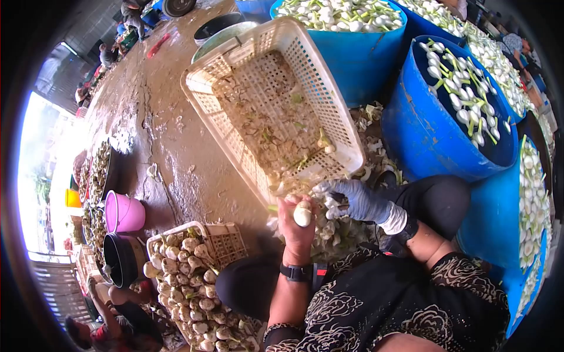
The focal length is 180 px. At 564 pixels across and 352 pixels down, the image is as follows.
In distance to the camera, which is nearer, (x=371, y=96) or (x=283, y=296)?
(x=283, y=296)

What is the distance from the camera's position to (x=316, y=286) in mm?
333

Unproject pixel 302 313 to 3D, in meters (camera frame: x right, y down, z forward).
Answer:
(0.016, 0.279, 0.295)

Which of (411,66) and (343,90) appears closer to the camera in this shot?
(411,66)

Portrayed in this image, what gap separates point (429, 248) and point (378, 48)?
0.612m

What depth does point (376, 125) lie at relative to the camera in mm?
768

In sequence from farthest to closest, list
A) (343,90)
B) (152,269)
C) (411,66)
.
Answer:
(343,90) > (152,269) > (411,66)

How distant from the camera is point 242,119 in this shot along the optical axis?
2.121 feet

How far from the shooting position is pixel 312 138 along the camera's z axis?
2.442 feet

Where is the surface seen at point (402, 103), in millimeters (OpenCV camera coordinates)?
(369, -256, 490)

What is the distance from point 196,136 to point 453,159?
1.146 meters

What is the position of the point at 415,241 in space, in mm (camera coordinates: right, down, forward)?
(247, 129, 290)

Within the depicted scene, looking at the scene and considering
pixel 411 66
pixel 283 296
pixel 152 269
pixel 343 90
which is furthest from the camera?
pixel 343 90

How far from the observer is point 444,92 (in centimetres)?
33.9

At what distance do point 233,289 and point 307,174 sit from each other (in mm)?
454

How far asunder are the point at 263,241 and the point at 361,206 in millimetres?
561

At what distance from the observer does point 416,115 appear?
42.9 cm

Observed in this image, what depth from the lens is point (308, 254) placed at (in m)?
0.352

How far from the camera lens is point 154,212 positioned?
796 mm

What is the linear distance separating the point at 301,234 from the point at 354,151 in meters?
0.344

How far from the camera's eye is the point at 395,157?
0.685 m

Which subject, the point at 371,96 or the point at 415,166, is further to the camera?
the point at 371,96

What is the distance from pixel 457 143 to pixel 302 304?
1.804 feet
